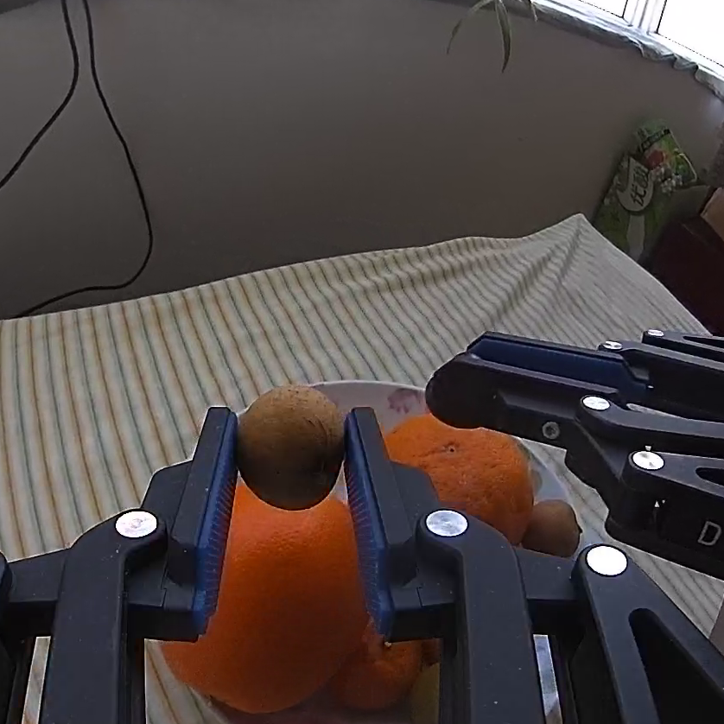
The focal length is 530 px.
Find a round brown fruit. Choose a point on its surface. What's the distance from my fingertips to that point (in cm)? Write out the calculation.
Where the fingertips would meet: at (292, 426), depth ~ 13.1 cm
Round brown fruit: at (289, 447), depth ~ 10.6 cm
Ahead = object depth - fingertip depth = 10.6 - 13.1 = -2.5 cm
Right of the fingertips ~ 0.0 cm
Down from the fingertips ~ -0.2 cm
Total distance = sqrt(ahead**2 + right**2 + down**2) = sqrt((-2.5)**2 + 0.0**2 + (-0.2)**2) = 2.5 cm
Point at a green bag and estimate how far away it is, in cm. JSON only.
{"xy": [648, 188], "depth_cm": 71.7}
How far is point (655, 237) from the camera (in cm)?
74.0
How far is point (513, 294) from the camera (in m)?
0.364
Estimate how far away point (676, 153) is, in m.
0.680
